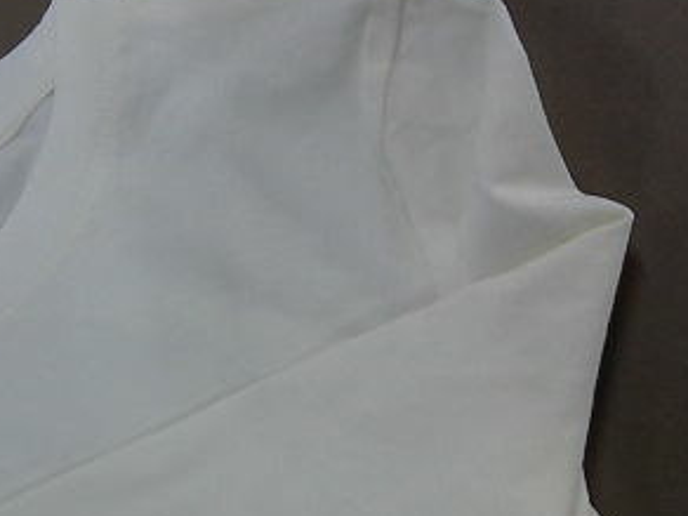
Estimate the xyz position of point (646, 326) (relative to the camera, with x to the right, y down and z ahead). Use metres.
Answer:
(0.081, 0.018, 0.288)

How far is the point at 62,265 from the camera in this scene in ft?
1.23

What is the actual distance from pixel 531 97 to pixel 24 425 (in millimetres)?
203

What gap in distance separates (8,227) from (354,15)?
0.15 meters

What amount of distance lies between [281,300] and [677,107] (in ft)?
0.43

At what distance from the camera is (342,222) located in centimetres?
32.8

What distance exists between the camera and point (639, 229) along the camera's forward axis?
0.956ft

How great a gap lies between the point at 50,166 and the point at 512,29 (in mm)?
171

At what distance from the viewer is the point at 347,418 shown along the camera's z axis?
0.32m

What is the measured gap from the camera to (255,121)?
0.35m

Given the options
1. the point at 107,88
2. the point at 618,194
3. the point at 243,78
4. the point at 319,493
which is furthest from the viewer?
the point at 107,88

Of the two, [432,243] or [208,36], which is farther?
[208,36]

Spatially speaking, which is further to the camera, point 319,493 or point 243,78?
point 243,78

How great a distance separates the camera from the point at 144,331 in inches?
14.03

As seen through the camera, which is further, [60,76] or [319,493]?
[60,76]

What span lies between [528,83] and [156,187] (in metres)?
0.13

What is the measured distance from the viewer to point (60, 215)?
0.38m

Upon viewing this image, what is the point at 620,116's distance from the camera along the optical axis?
29.7 cm

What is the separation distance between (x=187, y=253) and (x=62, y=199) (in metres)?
0.06

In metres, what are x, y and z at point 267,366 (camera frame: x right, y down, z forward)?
(-0.023, 0.033, 0.334)

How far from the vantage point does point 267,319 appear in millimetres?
336

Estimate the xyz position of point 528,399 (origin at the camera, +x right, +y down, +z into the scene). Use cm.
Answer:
(4.9, 3.8, 28.6)

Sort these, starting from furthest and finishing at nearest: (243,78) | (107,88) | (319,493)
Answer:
(107,88)
(243,78)
(319,493)
